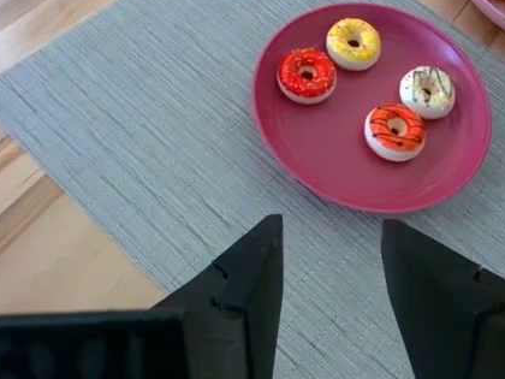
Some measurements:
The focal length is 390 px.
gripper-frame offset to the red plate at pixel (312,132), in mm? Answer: left 3 mm / down 29 mm / forward 221 mm
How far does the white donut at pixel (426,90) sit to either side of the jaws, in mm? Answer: right 99 mm
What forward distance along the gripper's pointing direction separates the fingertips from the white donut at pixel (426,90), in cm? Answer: 25.3 cm
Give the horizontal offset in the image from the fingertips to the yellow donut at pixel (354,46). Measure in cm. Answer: right 3.6 cm
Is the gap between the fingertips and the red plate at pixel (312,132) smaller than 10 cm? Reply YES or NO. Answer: NO
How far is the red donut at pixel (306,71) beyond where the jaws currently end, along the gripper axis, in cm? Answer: 25.5 cm
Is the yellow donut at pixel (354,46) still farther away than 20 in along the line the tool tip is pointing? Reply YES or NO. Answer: NO
